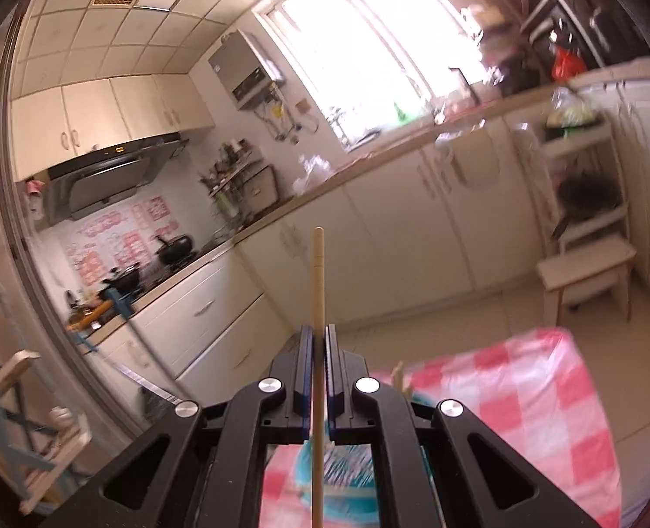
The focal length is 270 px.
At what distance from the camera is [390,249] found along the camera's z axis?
3.851ft

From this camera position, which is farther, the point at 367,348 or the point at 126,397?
the point at 367,348

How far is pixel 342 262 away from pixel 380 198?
14.63 inches

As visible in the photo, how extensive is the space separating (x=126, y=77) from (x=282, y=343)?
2.203 metres

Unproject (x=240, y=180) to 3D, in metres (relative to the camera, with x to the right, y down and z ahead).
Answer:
(-0.613, -0.616, 1.829)

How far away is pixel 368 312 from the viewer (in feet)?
4.555

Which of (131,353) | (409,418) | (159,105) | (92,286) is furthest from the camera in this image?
(159,105)

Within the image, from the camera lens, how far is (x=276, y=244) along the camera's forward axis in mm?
1404

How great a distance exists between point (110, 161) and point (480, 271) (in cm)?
192.1

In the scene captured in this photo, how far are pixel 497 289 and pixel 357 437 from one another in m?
1.254

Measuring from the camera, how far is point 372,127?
1484 millimetres

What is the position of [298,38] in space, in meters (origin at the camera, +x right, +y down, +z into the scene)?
(-0.166, -1.531, 1.334)

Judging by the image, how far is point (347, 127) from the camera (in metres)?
1.542

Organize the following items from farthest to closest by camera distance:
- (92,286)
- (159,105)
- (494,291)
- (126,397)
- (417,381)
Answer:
(159,105) → (92,286) → (494,291) → (126,397) → (417,381)

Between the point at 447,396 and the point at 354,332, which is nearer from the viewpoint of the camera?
the point at 447,396

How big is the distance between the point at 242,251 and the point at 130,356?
879mm

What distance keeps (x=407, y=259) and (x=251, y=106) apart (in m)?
1.431

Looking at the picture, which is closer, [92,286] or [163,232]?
[92,286]

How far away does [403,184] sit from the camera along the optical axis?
3.334ft

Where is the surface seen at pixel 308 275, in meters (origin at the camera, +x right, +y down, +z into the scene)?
(-0.089, 0.063, 1.423)

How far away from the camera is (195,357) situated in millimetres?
1110

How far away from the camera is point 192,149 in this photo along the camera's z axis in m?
1.898

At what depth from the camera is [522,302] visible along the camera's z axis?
36.32 inches
